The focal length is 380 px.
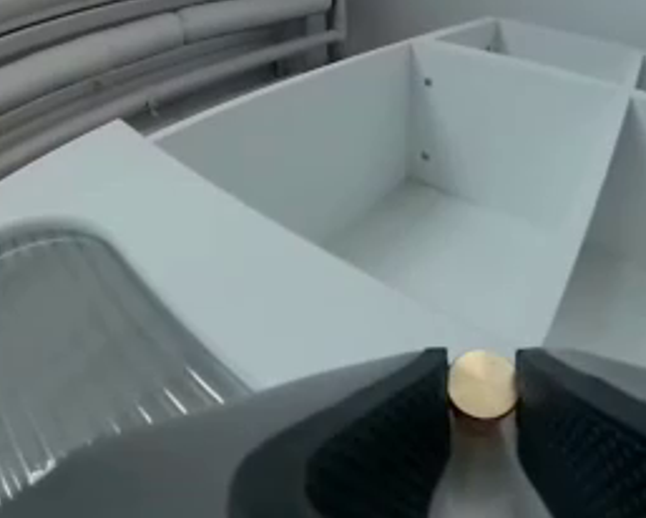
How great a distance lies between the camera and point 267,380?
15.0 cm

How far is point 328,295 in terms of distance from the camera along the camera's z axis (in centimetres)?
15.9

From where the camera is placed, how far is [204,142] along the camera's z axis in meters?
0.356

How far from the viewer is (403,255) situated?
530mm

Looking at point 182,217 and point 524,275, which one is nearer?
point 182,217

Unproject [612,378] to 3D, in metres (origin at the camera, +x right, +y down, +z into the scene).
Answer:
(0.065, 0.033, 0.074)

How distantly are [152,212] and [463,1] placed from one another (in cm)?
110.0

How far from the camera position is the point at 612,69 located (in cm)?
48.5

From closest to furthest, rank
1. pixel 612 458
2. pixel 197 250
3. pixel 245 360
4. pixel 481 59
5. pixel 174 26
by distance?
1. pixel 612 458
2. pixel 245 360
3. pixel 197 250
4. pixel 481 59
5. pixel 174 26

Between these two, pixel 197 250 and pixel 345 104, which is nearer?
pixel 197 250

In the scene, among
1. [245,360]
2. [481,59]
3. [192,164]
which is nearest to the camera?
[245,360]

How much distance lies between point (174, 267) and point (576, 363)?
6.51 inches

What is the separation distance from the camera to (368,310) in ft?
0.494

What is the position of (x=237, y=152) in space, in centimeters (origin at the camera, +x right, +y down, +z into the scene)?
(-8.7, -10.1, 38.5)

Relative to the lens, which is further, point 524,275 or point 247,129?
point 524,275

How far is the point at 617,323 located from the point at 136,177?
498 millimetres

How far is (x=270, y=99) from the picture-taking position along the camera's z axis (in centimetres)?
38.3

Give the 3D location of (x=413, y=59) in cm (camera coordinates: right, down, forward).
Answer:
(11.6, -29.1, 49.8)

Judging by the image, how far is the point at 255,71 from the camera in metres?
1.119

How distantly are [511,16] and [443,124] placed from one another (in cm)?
62.8

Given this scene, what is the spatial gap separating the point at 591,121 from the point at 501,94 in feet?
0.431

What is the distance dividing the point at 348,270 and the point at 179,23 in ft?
2.964

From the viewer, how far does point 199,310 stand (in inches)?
6.73
